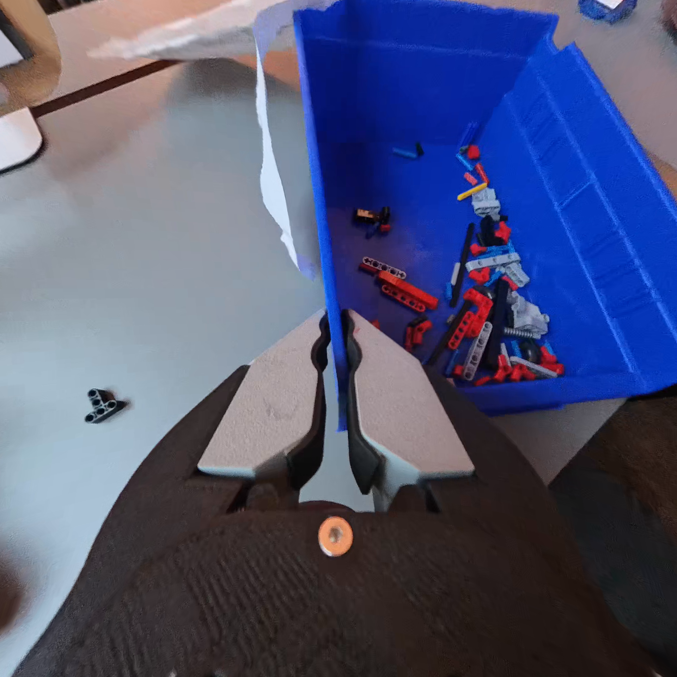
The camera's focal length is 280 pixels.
Prompt: What is the distance between the camera and point (550, 117)?
(A) 350 millimeters
(B) 851 millimeters
(C) 224 millimeters
(D) 546 millimeters
Response: C

Prompt: Tell me whether point (19, 530) is closer to the camera than point (656, 135).
(A) No
(B) Yes
Response: B

Prompt: What is the depth value of the pale grey holed beam seen at (384, 268)?
(A) 535 millimeters
(B) 245 millimeters
Response: B

